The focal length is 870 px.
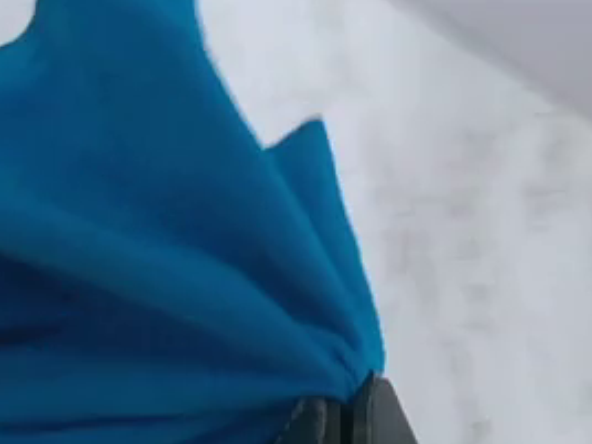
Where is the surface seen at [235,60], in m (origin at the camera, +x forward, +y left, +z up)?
(0.643, 0.043, 0.116)

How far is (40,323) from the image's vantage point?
161mm

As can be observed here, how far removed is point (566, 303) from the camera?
2.619 ft

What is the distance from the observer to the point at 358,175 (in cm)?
68.5

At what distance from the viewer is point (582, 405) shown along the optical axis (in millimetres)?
779

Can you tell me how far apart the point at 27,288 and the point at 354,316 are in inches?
2.47

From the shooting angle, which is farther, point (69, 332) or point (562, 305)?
point (562, 305)

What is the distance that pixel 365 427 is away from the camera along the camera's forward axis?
11.3 centimetres

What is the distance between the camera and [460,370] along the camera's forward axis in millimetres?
701

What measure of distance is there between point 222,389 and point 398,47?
633 millimetres

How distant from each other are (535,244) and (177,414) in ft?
2.262

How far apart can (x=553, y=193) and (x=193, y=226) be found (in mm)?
720

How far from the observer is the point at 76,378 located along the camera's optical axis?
15.3 cm

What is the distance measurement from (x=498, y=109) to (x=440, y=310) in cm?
21.4

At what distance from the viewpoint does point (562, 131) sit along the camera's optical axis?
2.799 ft

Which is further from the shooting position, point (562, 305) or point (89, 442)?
point (562, 305)

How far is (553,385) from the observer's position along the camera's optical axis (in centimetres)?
76.2

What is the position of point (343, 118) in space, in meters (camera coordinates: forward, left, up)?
(0.689, -0.038, 0.081)

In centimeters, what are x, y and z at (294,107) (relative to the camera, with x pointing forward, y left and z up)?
(66.5, 0.0, 8.6)

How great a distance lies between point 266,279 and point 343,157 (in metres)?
0.537
